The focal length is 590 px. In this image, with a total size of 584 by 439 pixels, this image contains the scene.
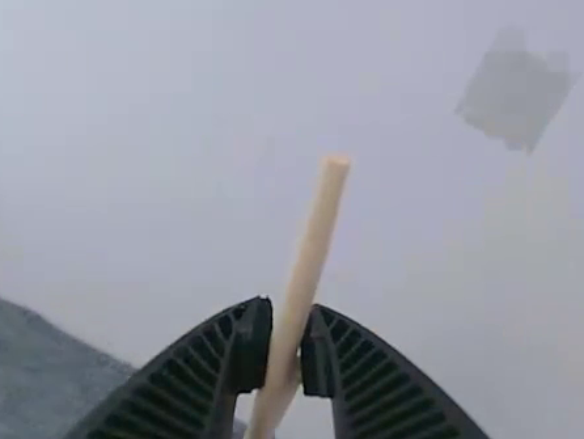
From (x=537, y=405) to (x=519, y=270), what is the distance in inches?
4.67

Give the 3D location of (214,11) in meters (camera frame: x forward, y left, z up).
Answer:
(0.408, 0.054, 0.144)

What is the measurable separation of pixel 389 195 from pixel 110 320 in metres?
0.29

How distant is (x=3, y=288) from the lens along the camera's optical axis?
1.875ft

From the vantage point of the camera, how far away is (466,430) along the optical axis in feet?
0.29

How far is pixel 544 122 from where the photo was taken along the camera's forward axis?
0.38 m

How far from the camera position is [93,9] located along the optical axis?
17.11 inches

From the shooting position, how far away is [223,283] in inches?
19.70

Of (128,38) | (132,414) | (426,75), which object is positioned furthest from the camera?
(128,38)

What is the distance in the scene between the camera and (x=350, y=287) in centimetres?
46.8

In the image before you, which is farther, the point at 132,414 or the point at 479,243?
the point at 479,243

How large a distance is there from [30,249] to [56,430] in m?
0.16

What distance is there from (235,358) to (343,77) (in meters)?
0.32

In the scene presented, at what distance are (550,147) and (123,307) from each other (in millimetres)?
379

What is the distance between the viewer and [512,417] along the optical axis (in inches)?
18.52

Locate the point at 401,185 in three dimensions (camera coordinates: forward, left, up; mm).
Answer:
(422, -79, 25)

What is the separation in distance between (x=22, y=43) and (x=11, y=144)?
0.289 ft

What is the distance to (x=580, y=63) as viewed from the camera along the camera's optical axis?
13.89 inches

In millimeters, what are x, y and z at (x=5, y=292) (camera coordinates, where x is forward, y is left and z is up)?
(572, 265, -68)

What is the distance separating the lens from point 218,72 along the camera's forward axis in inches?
16.79

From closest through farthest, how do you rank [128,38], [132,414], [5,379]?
[132,414] < [128,38] < [5,379]

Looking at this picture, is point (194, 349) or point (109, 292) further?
point (109, 292)
